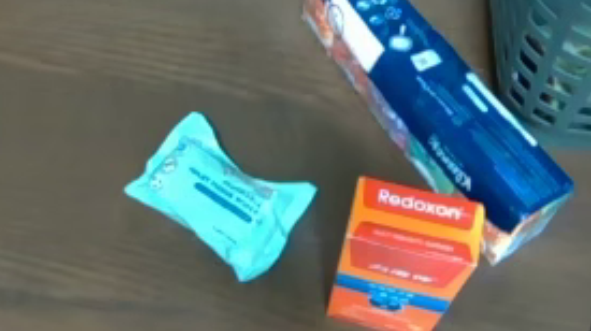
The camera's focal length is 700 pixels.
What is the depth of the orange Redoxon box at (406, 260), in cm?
36.1
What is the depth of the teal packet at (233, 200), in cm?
53.4
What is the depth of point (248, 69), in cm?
60.6
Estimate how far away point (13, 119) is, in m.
0.58
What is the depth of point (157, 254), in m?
0.51
